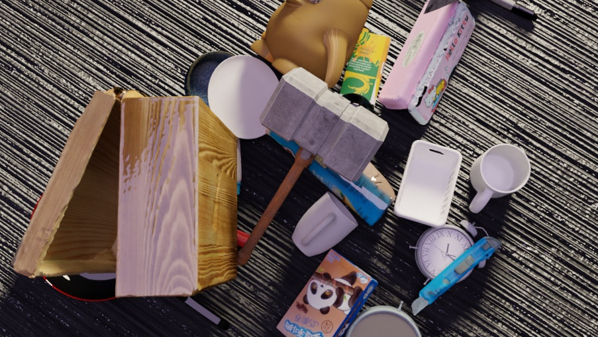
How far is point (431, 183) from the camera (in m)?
0.927
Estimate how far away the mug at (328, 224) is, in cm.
93.4
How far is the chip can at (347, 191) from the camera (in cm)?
96.5
